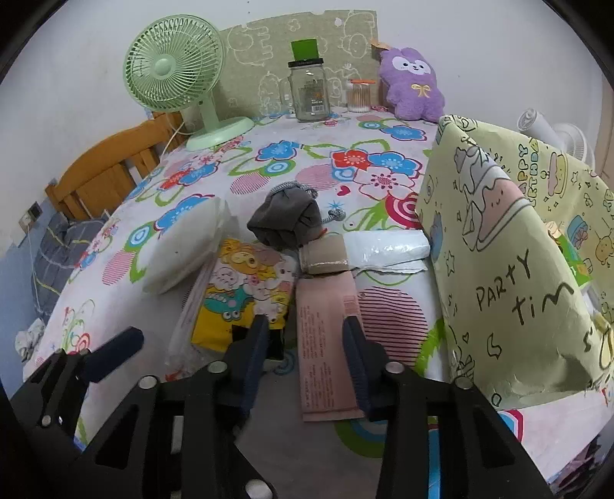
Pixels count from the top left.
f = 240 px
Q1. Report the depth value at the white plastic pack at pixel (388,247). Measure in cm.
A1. 15.7 cm.

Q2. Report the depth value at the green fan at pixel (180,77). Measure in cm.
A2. 28.1 cm.

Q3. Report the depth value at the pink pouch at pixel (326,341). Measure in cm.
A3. 12.9 cm.

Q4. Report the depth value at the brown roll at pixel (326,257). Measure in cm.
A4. 16.1 cm.

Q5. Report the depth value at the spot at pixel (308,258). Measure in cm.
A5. 16.3 cm.

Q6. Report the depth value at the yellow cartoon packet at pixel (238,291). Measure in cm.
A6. 12.8 cm.

